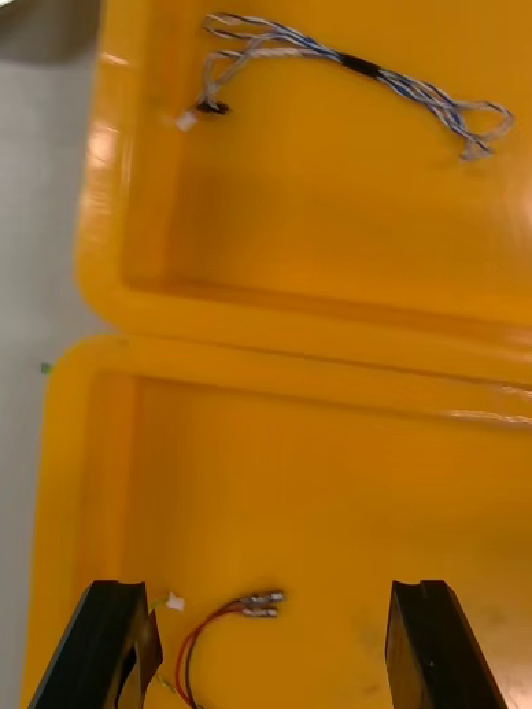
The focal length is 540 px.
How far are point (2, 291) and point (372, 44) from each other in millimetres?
211

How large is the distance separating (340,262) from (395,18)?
0.378 feet

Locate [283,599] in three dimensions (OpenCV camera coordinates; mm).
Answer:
(9, 126, 281)

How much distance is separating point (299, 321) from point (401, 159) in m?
0.109

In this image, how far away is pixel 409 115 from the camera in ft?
0.815

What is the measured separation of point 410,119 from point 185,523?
225 millimetres

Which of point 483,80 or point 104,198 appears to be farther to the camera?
point 483,80

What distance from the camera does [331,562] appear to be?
0.279 meters

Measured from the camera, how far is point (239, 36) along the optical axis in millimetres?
243

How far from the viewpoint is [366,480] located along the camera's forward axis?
27.3 centimetres

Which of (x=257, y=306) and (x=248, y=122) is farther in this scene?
(x=248, y=122)

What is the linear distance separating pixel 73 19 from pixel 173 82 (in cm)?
5.9

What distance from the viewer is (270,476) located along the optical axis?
0.896 feet

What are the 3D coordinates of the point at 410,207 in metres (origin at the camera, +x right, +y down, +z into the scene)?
(0.069, -0.070, 0.254)

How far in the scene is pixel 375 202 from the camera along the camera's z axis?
0.254 m

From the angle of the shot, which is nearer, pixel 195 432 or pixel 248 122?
pixel 248 122

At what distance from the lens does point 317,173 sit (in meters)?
0.252

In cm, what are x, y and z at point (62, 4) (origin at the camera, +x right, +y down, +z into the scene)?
(-9.5, -16.2, 24.3)

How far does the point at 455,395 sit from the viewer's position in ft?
0.659

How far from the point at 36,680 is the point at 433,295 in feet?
0.779

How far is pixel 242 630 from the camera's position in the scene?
284mm

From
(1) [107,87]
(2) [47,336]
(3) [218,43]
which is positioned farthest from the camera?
(2) [47,336]

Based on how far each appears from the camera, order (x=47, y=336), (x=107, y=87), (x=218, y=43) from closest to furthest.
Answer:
(x=107, y=87) < (x=218, y=43) < (x=47, y=336)
